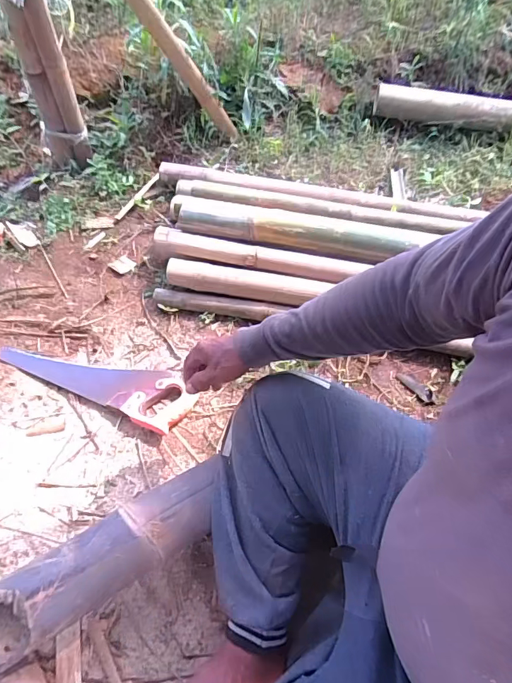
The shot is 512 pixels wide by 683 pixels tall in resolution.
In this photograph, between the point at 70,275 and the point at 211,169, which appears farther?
the point at 211,169

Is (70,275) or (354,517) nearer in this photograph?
(354,517)

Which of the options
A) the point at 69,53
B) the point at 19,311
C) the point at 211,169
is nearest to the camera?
the point at 19,311

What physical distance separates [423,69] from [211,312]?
1.23m

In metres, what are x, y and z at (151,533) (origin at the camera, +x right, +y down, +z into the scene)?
(-0.145, 0.266, 0.577)

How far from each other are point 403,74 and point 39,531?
5.658ft

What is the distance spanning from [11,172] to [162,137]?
1.573 feet

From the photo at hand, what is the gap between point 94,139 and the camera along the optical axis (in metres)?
1.31

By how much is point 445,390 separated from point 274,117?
1.03 metres

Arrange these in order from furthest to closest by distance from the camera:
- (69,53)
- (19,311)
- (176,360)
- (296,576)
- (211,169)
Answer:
(69,53)
(211,169)
(19,311)
(176,360)
(296,576)

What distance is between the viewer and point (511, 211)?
0.963 ft

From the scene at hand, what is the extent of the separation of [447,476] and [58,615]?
19.95 inches

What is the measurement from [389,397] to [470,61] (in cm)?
135.4

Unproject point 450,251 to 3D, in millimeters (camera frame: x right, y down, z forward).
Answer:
(162, -74, 358)

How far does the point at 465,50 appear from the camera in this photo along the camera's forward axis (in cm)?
153.3

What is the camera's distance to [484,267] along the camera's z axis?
0.30m

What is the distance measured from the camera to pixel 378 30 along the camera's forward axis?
1.56m

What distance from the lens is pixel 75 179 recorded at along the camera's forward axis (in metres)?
1.28

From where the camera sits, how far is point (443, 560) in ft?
0.93

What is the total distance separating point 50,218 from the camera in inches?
47.38

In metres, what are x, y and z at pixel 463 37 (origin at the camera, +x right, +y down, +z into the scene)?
(0.726, -1.058, 1.543)

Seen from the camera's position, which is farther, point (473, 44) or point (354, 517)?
point (473, 44)

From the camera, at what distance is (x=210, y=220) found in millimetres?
1020
